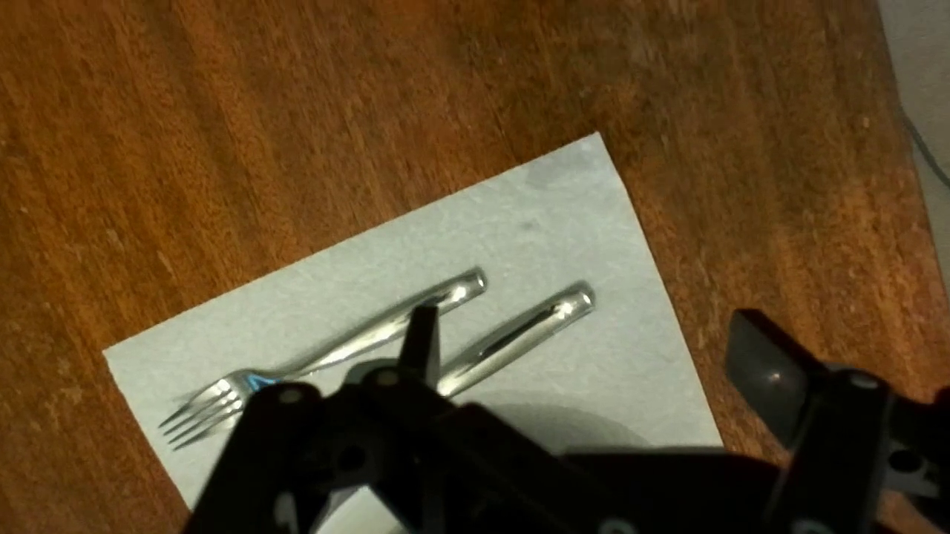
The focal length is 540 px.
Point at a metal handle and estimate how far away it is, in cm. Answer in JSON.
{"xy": [447, 295], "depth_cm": 26.9}
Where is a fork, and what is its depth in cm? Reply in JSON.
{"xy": [205, 416], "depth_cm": 29.0}
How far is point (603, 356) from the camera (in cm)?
27.5
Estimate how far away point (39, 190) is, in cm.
27.4
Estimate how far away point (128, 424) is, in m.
0.298
